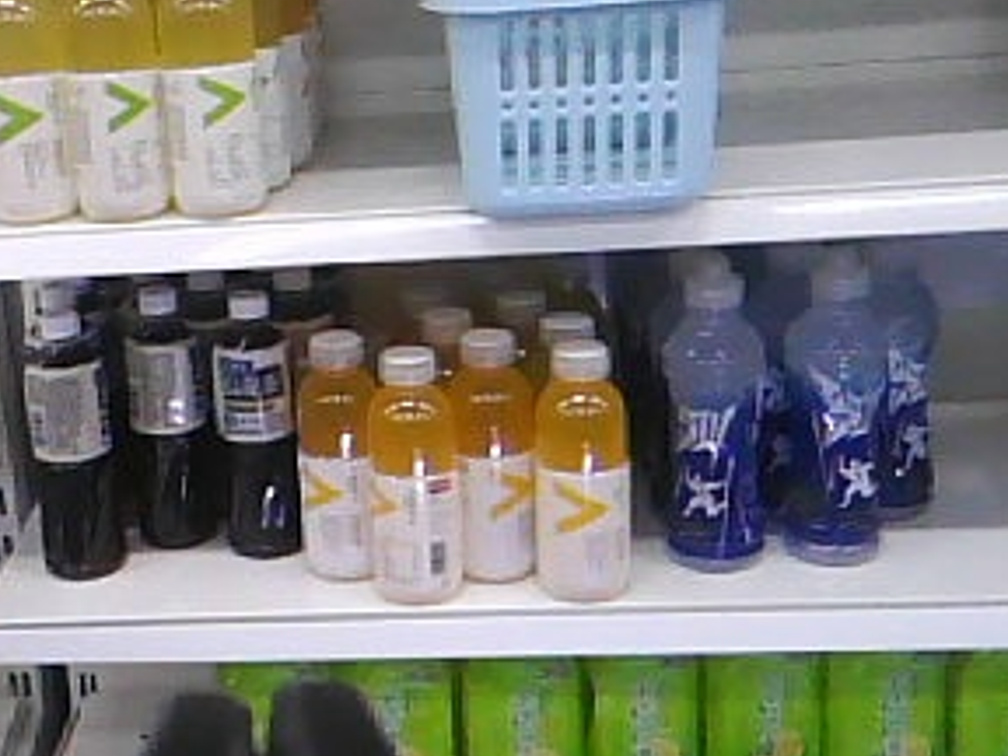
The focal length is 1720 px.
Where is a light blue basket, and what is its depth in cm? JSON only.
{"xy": [586, 29], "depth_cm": 104.1}
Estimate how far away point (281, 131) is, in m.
1.210
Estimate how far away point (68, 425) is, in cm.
129.2
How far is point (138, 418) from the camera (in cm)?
134.6
